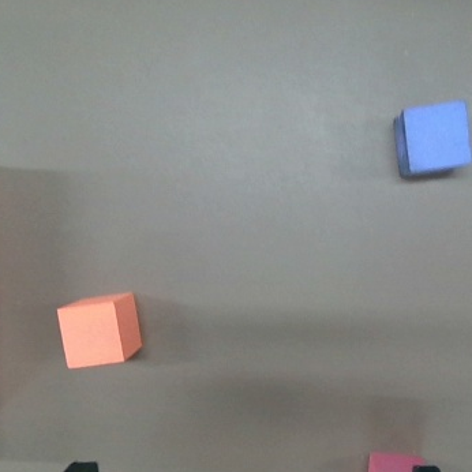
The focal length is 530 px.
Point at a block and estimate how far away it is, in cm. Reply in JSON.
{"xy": [100, 326], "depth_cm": 53.2}
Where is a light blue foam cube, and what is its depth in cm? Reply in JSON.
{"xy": [433, 141], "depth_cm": 49.6}
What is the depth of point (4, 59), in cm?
56.2
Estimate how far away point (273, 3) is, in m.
0.544
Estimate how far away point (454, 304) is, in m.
0.573
